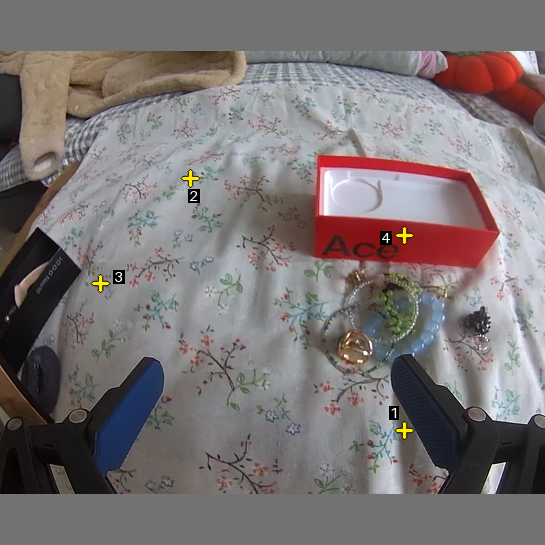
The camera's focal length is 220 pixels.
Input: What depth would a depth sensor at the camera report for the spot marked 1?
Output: ~15.4 cm.
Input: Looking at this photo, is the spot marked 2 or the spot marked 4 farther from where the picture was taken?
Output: The spot marked 2.
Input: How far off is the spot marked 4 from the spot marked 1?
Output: ~16.2 cm.
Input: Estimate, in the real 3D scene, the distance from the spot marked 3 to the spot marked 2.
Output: ~17.8 cm.
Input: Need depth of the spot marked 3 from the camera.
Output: ~24.8 cm.
